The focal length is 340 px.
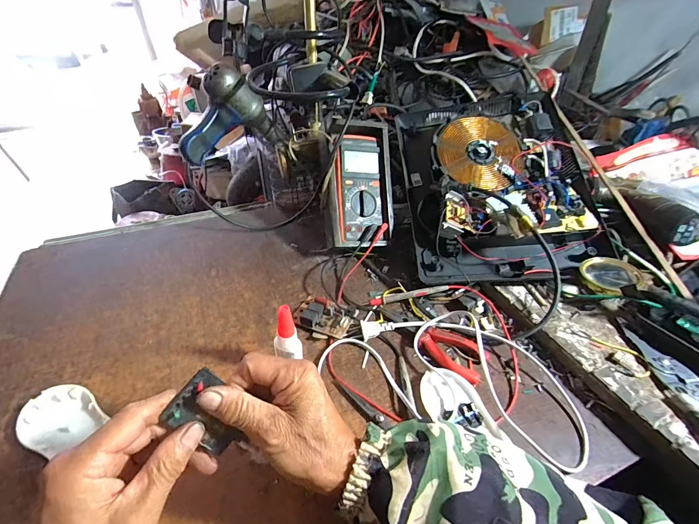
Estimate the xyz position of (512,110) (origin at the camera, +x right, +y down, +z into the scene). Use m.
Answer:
(0.321, -0.299, 0.667)

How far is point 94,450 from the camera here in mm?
210

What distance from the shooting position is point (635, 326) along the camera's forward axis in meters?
0.434

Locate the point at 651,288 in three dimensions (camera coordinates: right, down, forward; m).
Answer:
(0.377, 0.033, 0.423)

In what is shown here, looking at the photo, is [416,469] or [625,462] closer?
[416,469]

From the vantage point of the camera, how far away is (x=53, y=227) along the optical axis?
2179mm

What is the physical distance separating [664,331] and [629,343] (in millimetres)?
41

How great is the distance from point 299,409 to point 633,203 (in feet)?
2.054

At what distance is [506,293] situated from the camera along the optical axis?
48.9 cm

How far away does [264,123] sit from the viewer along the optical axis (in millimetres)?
583

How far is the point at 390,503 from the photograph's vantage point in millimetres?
231

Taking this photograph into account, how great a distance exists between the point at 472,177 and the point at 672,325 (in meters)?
0.330

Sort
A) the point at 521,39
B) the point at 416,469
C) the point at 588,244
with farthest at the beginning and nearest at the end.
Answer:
the point at 521,39
the point at 588,244
the point at 416,469

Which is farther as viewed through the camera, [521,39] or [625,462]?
[521,39]

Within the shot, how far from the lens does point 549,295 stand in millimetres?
478

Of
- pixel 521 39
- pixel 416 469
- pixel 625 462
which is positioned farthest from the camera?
pixel 521 39

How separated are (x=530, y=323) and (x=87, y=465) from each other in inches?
18.56

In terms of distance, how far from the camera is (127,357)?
411 mm

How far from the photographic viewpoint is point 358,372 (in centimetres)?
41.1

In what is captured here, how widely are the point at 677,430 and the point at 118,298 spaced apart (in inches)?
26.86

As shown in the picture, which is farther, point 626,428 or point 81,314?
point 81,314

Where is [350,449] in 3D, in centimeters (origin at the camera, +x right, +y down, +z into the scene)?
(0.1, 14.3, 25.9)

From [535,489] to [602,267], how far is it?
34.6 centimetres
